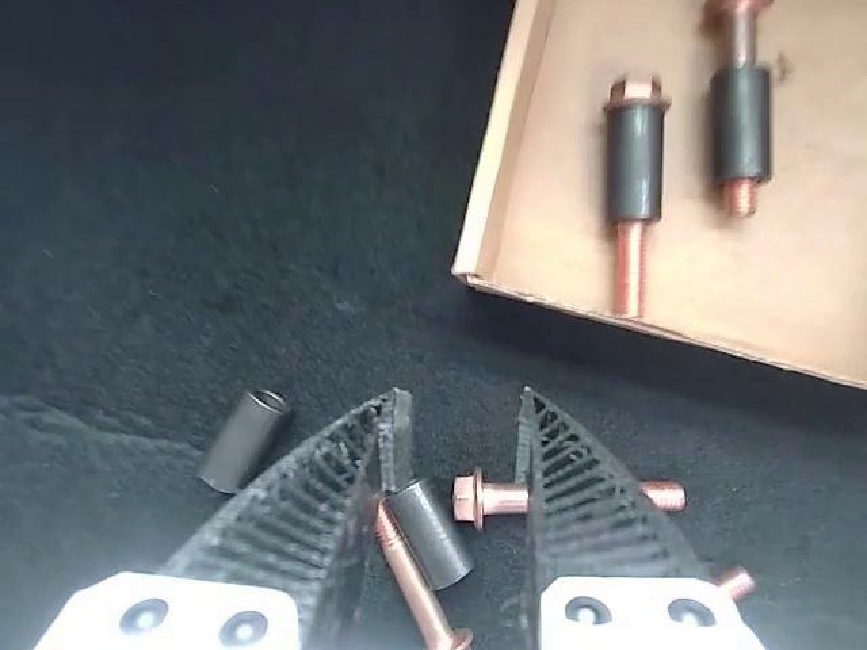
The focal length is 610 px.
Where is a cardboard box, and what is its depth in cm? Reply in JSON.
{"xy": [493, 176], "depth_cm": 17.1}
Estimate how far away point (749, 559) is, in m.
0.21
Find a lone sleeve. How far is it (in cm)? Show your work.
Location: (244, 439)
Edges: (213, 487), (276, 393)
Size in pixels = √((276 - 213)² + (487 - 393)²) = 113 px
True size ≈ 3.7 cm
Depth = focal length × true size / size in pixels = 610 × 3.7 / 113 = 20.0 cm
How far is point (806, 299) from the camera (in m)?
0.20
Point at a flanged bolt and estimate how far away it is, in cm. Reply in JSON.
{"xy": [491, 496], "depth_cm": 20.3}
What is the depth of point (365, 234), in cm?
22.5
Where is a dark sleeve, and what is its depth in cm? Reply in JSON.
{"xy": [432, 532], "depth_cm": 20.1}
